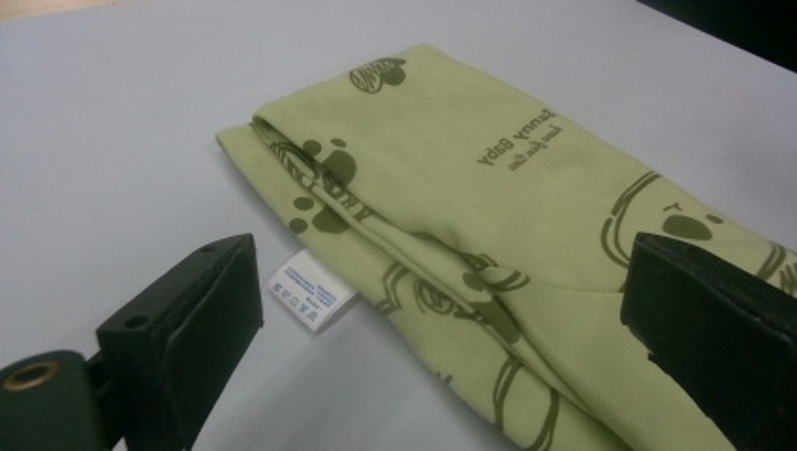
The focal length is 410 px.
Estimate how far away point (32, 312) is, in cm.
12.5
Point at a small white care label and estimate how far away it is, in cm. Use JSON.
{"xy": [309, 288], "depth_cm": 14.1}
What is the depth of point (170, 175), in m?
0.166
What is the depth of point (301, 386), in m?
0.125
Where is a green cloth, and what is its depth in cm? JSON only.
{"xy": [461, 202], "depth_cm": 15.2}
